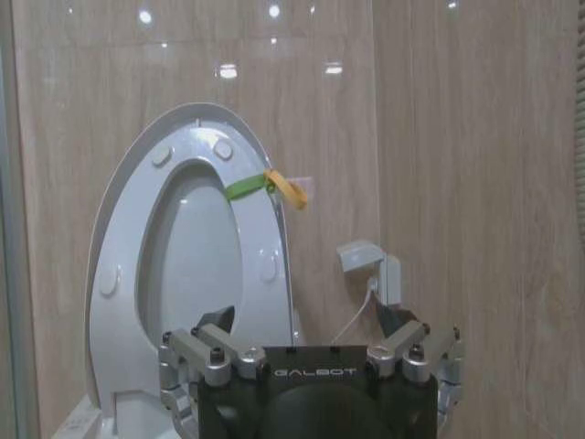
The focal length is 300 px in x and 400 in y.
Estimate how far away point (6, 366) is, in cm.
82.4
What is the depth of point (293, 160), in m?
0.909
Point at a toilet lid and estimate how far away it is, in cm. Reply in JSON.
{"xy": [179, 253], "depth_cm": 62.5}
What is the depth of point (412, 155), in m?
0.677
